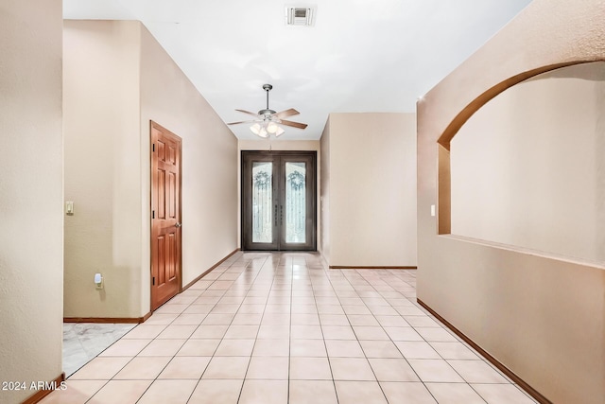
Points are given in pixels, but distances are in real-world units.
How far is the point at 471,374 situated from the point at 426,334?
656 mm

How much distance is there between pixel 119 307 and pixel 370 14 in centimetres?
375

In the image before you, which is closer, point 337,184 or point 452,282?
point 452,282

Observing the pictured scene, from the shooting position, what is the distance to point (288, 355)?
7.80 feet

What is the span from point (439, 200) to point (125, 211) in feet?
10.6

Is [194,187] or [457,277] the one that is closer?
[457,277]

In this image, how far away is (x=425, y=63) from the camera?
376cm

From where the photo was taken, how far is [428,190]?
339 centimetres

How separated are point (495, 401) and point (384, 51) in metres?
3.40

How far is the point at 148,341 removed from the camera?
2.63 meters

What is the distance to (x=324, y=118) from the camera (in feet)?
20.1

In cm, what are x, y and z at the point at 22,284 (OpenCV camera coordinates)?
(-158, 46, 167)

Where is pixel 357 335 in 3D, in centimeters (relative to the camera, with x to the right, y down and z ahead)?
(51, 124, 276)

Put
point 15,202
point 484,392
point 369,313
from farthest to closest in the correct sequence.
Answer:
point 369,313 > point 484,392 > point 15,202

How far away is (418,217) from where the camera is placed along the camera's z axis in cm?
373

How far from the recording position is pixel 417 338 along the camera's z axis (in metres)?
2.71

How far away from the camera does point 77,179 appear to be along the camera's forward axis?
2947 millimetres

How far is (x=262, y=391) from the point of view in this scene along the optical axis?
1.92 metres

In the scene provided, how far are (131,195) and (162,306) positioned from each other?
1.40 m

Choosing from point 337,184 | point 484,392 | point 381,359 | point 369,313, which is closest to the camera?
point 484,392

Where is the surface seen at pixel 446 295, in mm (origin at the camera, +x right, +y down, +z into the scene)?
(1450, 941, 2986)

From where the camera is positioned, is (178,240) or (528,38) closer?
(528,38)

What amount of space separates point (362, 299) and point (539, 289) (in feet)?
7.32
